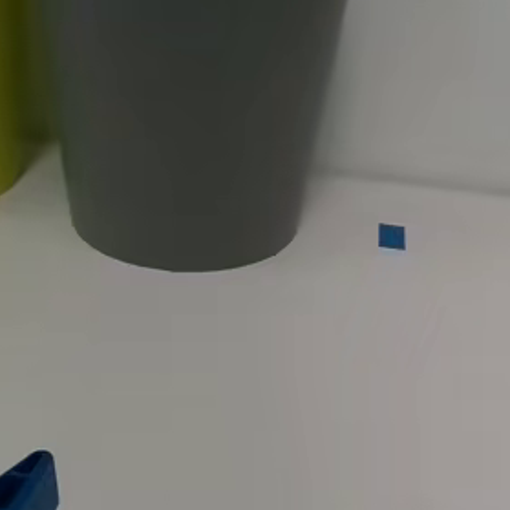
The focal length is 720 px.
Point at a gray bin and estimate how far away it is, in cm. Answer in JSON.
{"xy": [191, 50], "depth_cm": 37.3}
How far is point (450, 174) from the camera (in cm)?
62.0
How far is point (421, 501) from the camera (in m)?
0.303
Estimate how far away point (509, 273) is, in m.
0.496
